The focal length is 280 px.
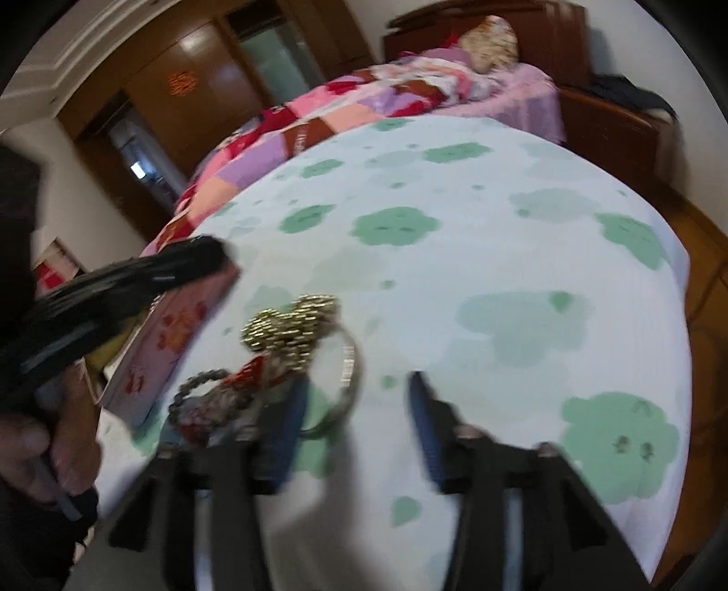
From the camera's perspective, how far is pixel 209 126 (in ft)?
7.536

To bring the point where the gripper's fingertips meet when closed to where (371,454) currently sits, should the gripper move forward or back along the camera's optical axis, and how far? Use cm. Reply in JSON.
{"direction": "back", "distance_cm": 2.0}

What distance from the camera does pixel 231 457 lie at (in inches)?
2.51

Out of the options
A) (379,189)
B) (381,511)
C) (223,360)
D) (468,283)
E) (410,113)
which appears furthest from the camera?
(410,113)

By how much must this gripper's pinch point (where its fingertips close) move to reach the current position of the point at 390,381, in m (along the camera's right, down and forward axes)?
(0.016, -0.003, 0.000)

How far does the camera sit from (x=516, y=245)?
0.467 ft

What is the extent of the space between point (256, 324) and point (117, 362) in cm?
24.6

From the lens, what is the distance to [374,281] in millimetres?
176

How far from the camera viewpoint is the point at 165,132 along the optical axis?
6.930ft

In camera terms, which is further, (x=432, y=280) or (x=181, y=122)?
(x=181, y=122)

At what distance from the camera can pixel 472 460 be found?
64 mm

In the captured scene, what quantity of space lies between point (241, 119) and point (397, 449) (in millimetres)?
3423

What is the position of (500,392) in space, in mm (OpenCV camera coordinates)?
(61, 34, 101)

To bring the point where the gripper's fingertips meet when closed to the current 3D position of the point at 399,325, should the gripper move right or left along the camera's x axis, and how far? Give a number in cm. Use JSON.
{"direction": "right", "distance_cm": 2.3}

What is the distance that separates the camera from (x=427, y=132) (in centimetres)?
28.5

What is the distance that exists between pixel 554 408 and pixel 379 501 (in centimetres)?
8.0

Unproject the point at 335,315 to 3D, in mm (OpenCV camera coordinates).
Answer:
(-12, 3, 172)

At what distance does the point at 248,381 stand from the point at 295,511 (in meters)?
0.082

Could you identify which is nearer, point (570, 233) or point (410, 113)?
point (570, 233)

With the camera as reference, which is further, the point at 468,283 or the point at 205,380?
the point at 205,380

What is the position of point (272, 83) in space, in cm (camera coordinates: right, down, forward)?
(-110.4, -304.2, 268.7)

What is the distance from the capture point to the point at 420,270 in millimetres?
165

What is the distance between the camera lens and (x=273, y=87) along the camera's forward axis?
2.733 m

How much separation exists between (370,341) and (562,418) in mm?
103

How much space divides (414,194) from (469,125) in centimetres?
15.6

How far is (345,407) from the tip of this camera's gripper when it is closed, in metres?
0.012

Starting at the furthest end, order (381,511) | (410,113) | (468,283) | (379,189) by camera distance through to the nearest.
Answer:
(410,113) → (379,189) → (468,283) → (381,511)
